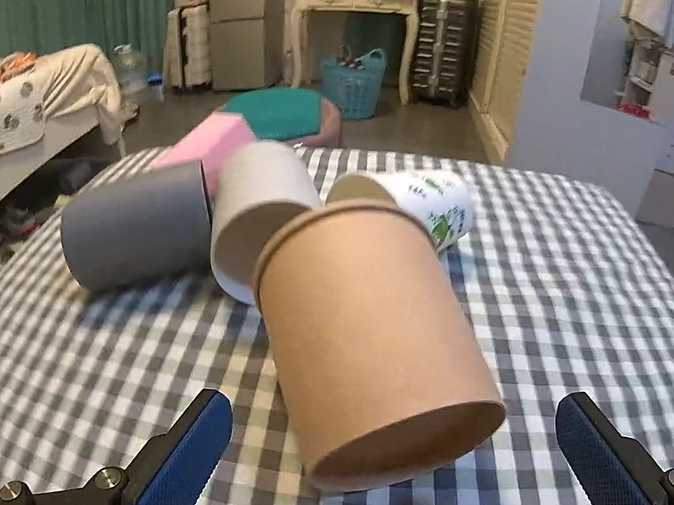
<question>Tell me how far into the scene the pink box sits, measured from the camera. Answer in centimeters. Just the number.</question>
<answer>29.4</answer>
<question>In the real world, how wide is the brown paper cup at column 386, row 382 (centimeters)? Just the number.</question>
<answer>6.7</answer>
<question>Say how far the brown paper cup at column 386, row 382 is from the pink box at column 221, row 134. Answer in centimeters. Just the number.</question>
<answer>27.6</answer>
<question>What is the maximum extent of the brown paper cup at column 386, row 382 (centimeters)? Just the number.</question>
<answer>10.8</answer>
